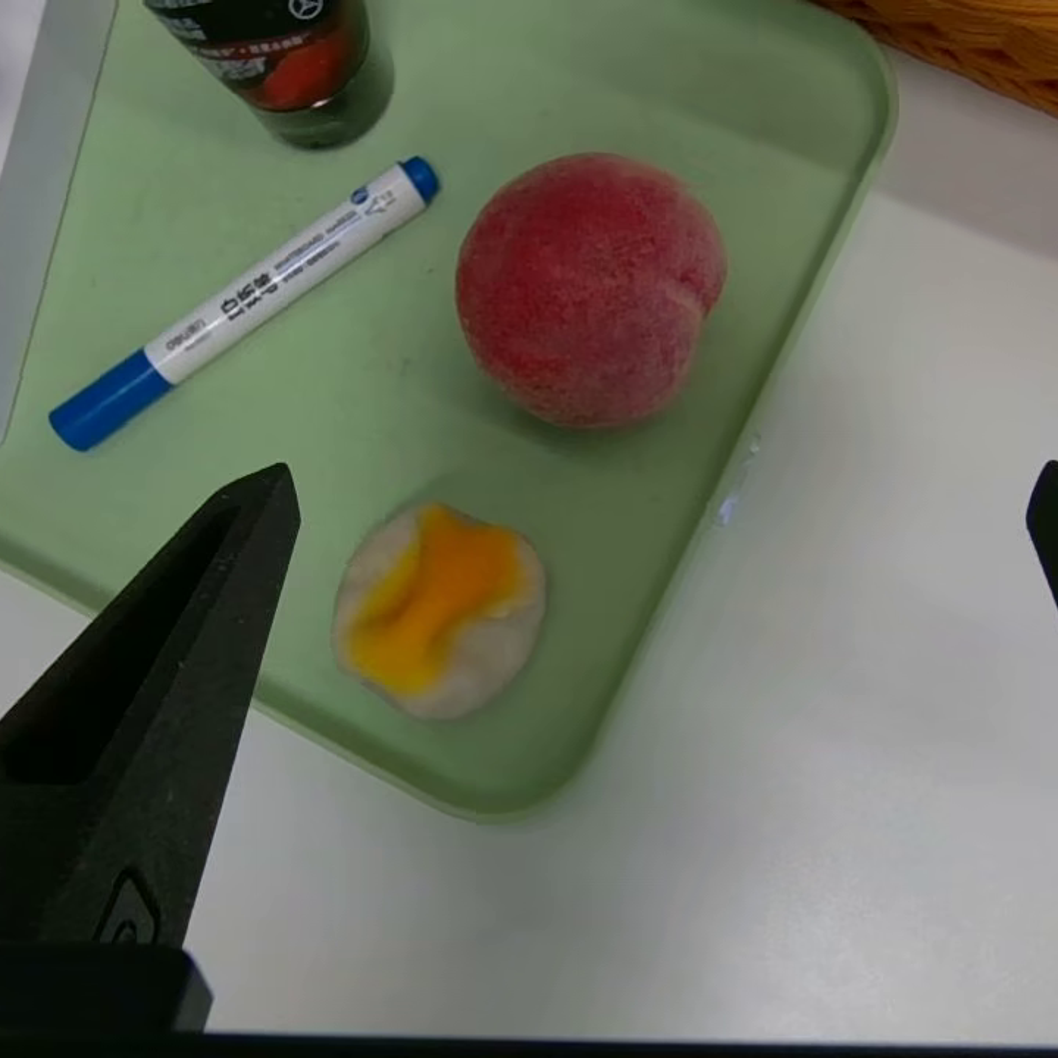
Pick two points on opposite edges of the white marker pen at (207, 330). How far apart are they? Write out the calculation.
Actual size ≈ 14.5 cm
Edge pixels: (60, 436), (432, 169)
Size in pixels = √((432 - 60)² + (436 - 169)²) = 458 px
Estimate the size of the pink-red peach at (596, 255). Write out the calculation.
Actual size ≈ 6.9 cm
Edge pixels: (533, 414), (635, 160)
Size in pixels = √((635 - 533)² + (414 - 160)²) = 274 px
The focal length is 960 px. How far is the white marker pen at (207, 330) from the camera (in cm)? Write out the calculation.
Depth = focal length × actual size / size in pixels = 960 × 14.5 / 458 = 30.4 cm
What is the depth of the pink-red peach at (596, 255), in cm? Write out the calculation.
Depth = focal length × actual size / size in pixels = 960 × 6.9 / 274 = 24.2 cm
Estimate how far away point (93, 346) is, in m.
0.32
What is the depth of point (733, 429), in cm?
29.1
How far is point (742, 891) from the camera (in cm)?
27.4
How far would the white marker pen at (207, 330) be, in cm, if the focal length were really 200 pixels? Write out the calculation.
Depth = focal length × actual size / size in pixels = 200 × 14.5 / 458 = 6.3 cm
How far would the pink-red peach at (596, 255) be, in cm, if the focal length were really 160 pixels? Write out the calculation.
Depth = focal length × actual size / size in pixels = 160 × 6.9 / 274 = 4.0 cm
